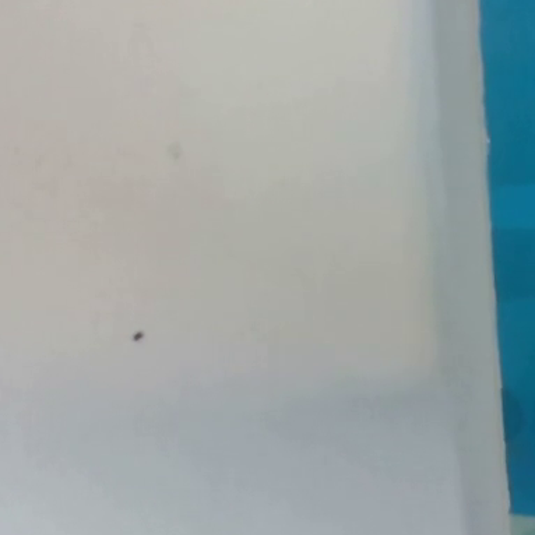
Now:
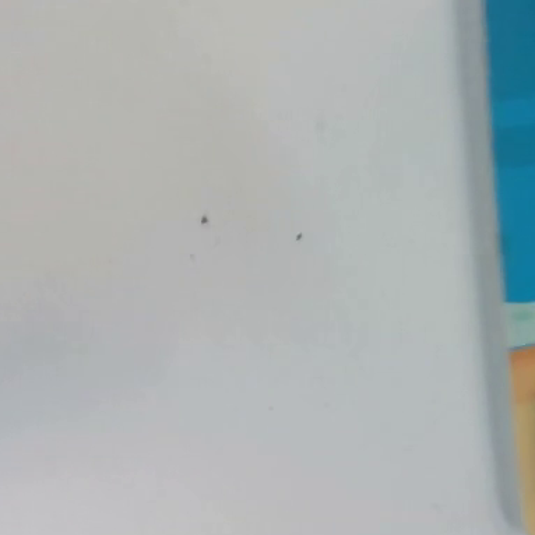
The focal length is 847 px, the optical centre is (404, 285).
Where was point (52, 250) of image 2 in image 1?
out of view
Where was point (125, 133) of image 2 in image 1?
out of view
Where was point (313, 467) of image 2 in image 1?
out of view
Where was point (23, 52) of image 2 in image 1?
out of view
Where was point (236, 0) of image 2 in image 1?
out of view
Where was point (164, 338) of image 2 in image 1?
out of view
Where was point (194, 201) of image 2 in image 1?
out of view
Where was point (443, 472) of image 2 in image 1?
out of view
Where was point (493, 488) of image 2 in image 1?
out of view
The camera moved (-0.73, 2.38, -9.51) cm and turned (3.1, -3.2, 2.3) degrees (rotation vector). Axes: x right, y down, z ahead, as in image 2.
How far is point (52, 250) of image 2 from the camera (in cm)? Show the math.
Match in image 1: out of view, so can't triangulate
Estimated depth: about 23.4 cm
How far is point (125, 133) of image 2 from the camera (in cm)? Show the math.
Match in image 1: out of view, so can't triangulate
Estimated depth: about 22.5 cm
